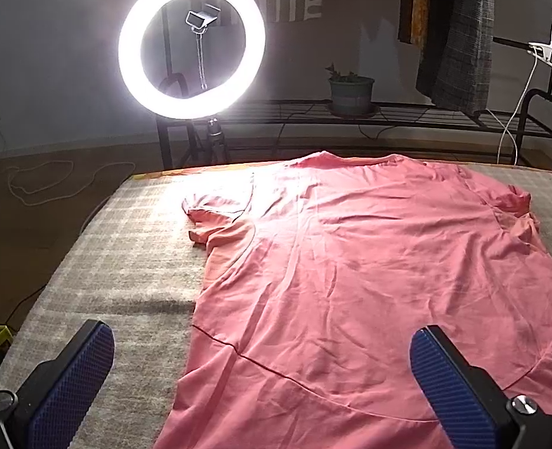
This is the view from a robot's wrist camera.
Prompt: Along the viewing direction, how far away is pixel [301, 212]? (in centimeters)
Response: Maybe 49.3 centimeters.

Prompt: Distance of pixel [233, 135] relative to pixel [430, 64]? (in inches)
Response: About 32.1 inches apart.

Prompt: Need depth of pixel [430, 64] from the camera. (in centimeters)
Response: Estimated at 95.0 centimeters.

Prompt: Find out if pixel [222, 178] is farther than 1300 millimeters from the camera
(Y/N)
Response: N

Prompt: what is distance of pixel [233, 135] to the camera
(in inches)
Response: Its depth is about 56.7 inches.

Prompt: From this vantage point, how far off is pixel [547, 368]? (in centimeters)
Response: Estimated at 25.3 centimeters.

